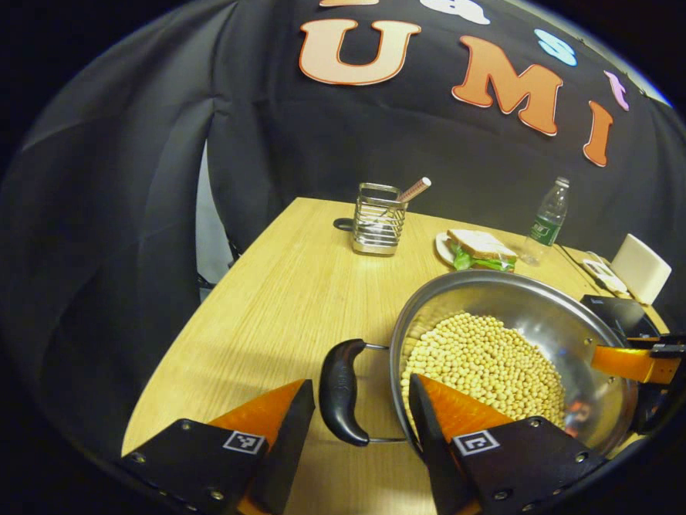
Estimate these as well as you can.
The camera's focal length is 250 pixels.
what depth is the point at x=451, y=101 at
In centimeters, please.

The camera is 48 cm from the point at x=451, y=101.

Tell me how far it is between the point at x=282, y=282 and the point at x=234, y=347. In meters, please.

Around 0.11 m, point to point.

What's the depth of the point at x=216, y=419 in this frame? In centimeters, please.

Depth: 8 cm.

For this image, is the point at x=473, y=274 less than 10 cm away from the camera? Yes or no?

No

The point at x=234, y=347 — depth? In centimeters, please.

19 cm or so.

